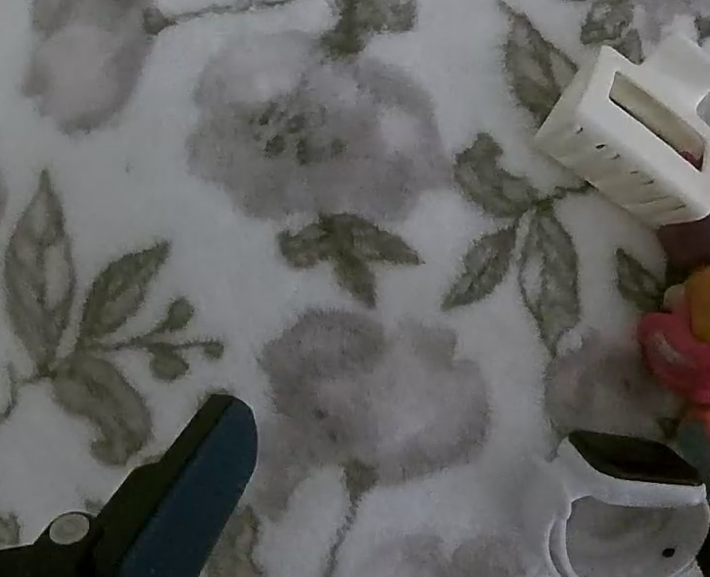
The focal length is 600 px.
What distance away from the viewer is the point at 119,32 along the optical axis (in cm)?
16.9

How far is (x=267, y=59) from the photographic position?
172mm

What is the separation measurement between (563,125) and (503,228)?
1.40 inches

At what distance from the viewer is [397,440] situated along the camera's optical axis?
167mm

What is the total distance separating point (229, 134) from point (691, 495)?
16.6 cm

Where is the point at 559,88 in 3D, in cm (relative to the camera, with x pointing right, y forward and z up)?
(6.5, 17.9, 6.5)

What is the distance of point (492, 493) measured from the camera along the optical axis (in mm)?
168

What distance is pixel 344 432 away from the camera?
0.167 metres

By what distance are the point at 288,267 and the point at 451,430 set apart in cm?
6.5

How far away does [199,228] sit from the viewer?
168mm

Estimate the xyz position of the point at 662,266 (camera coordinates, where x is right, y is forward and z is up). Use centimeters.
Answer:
(9.9, 17.7, 0.6)

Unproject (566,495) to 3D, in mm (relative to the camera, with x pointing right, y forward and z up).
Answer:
(54, 148, -57)

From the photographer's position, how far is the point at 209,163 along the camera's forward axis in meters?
0.169

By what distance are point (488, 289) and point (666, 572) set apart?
106mm

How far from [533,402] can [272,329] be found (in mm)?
78

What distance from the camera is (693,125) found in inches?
6.28

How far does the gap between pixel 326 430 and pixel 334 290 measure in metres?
0.039

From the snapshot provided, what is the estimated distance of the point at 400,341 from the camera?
0.170 meters
